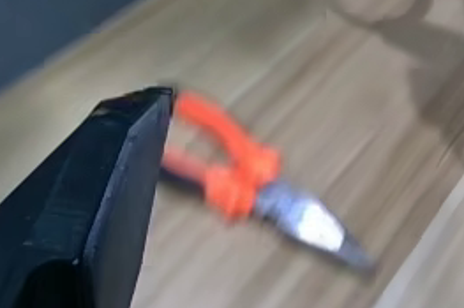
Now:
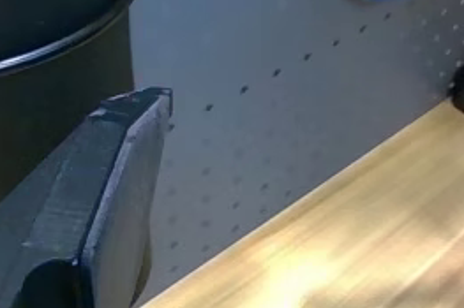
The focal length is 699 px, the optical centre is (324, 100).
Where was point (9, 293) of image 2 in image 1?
on the gripper
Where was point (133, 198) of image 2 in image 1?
on the gripper
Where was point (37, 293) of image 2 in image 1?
on the gripper
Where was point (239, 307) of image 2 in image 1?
[19, 155]
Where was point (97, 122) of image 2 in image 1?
on the gripper
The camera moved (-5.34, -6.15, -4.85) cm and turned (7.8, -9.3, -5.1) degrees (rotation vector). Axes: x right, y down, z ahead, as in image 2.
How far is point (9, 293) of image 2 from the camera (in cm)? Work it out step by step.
Match in image 1: it moves with the camera, so can't triangulate
Depth ≈ 7.5 cm
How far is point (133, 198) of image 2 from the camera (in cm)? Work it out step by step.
Match in image 1: it moves with the camera, so can't triangulate
Depth ≈ 10.3 cm
